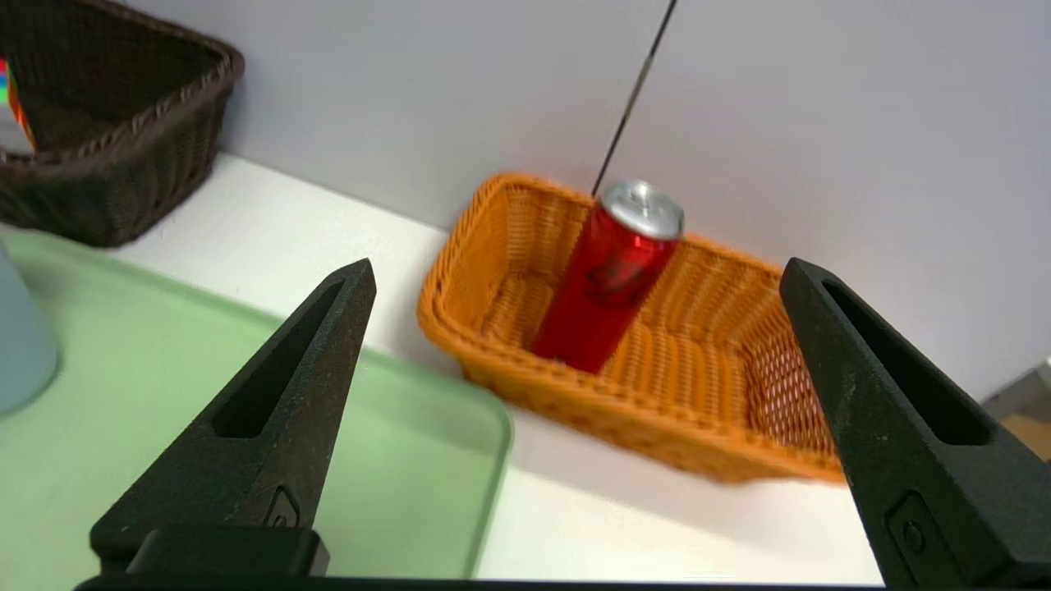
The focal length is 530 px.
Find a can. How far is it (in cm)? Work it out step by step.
Position in the image: (629, 239)
Edge pixels: (571, 257), (644, 299)
Span in pixels = √((644 - 571)² + (299 - 257)²) = 84 px
Actual span ≈ 5.1 cm
Distance = focal length × actual span / span in pixels = 530 × 5.1 / 84 = 32.2 cm
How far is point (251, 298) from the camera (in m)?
0.392
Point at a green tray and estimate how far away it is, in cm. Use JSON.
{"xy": [148, 331], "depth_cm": 34.8}
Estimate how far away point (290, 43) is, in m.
0.412
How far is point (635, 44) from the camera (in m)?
0.358
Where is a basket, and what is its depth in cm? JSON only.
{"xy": [126, 79], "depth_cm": 43.7}
